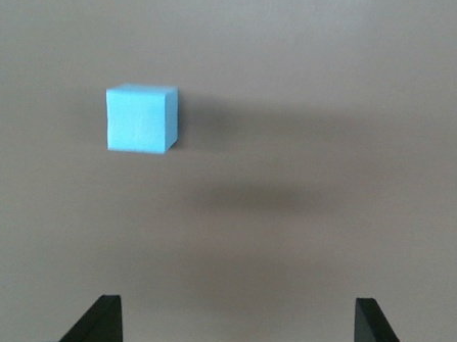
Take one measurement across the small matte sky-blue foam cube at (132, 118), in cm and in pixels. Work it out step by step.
Actual size ≈ 7.2 cm
Opposite edges: (107, 118), (177, 118)
Size in the image = 177 − 107 = 70 px
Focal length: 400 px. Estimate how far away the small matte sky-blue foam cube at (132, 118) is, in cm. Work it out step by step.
Distance from the camera = focal length × actual size / size in the image = 400 × 7.2 / 70 = 41.1 cm
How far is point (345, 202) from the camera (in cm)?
49.3
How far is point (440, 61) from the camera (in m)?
0.439
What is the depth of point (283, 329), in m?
0.551
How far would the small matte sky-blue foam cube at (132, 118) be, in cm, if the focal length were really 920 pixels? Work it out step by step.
Distance from the camera = focal length × actual size / size in the image = 920 × 7.2 / 70 = 94.6 cm
